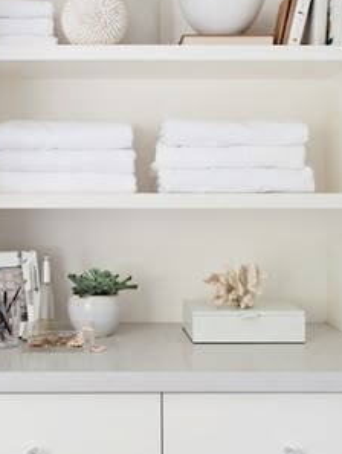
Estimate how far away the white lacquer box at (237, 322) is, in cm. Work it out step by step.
Edge pixels: (183, 322), (306, 322)
Actual size ≈ 30.2 cm
Size in the image = 306 − 183 = 123 px
Focal length ≈ 790 px
Depth = focal length × actual size ÷ size in the image = 790 × 30.2 ÷ 123 = 194.0 cm
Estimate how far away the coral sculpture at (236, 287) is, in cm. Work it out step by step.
Edge pixels: (205, 284), (261, 284)
Actual size ≈ 14.0 cm
Size in the image = 261 − 205 = 56 px
Depth = focal length × actual size ÷ size in the image = 790 × 14.0 ÷ 56 = 197.5 cm
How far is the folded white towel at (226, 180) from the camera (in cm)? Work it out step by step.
Edge pixels: (156, 182), (314, 180)
Actual size ≈ 39.2 cm
Size in the image = √((314 − 156)² + (182 − 180)²) = 158 px
Depth = focal length × actual size ÷ size in the image = 790 × 39.2 ÷ 158 = 196.0 cm
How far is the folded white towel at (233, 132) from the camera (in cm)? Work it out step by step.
Edge pixels: (158, 133), (309, 133)
Actual size ≈ 37.3 cm
Size in the image = 309 − 158 = 151 px
Depth = focal length × actual size ÷ size in the image = 790 × 37.3 ÷ 151 = 195.1 cm
